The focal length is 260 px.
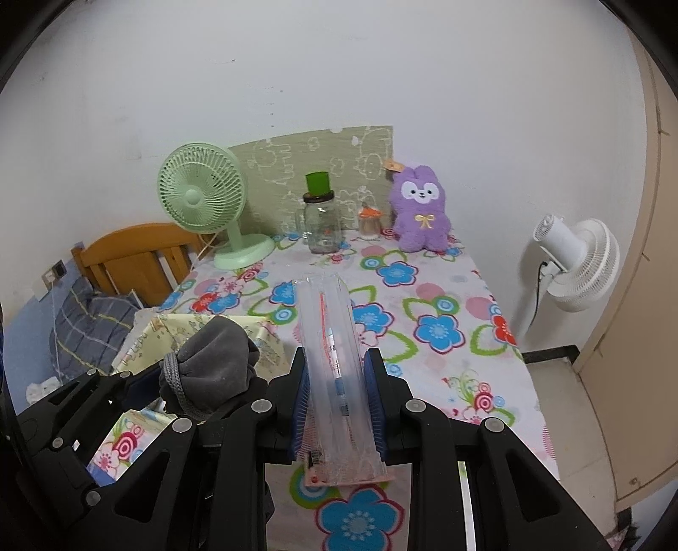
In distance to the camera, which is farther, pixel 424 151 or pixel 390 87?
pixel 424 151

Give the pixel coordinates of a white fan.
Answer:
[580, 262]

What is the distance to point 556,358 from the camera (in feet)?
3.301

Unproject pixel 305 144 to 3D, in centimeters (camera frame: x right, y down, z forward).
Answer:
(-8.1, -37.8, 59.9)

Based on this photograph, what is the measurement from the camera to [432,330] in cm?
38.3

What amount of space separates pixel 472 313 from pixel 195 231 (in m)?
0.605

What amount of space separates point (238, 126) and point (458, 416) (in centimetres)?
78.6

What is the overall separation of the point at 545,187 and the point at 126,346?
129.9cm

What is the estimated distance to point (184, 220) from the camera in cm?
50.3

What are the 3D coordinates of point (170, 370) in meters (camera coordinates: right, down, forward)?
(-0.083, 0.040, 0.108)

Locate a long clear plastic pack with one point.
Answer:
(331,331)

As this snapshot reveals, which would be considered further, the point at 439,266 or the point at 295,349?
the point at 439,266

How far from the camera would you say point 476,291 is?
445 mm

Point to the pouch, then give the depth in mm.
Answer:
[212,356], 119 mm

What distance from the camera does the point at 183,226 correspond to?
20.51 inches

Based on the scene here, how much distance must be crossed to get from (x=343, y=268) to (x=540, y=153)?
67.9 cm

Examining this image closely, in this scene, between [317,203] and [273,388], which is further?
[317,203]

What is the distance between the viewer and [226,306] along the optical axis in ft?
1.628

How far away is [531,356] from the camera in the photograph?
1005 millimetres

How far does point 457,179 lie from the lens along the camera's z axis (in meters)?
0.608
